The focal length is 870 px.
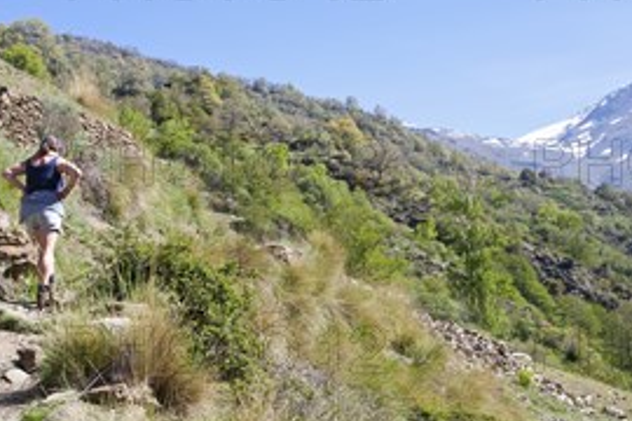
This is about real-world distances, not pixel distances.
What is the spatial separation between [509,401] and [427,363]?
2.48 metres

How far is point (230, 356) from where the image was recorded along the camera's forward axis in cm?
685

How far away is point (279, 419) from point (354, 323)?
7.61m

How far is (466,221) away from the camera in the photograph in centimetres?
4357

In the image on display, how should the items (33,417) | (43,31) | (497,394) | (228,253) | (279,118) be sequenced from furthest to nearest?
(279,118)
(43,31)
(497,394)
(228,253)
(33,417)

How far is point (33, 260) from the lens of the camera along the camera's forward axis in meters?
9.29

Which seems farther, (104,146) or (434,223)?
(434,223)

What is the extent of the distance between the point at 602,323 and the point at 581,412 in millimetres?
32586

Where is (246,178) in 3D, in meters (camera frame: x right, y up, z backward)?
(-1.66, 0.75, -20.69)

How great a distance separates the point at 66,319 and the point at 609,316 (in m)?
46.9

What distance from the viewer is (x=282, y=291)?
11.4 metres

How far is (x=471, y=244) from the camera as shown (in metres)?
32.5

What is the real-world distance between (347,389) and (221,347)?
177cm

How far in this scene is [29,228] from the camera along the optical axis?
9.29 metres

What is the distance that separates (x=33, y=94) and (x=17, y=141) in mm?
2326

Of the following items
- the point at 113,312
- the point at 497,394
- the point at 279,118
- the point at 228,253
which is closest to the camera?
the point at 113,312

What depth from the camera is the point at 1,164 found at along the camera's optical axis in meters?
11.4

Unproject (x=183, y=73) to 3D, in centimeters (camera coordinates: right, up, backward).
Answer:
(-989, 1020, -6454)

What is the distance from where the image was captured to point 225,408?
5837 mm

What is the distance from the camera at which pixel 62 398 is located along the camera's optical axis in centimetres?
594

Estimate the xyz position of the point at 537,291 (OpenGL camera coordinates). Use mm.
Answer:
(11400, -4181, -44943)

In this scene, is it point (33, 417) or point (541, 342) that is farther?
point (541, 342)

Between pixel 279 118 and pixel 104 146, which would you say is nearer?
pixel 104 146
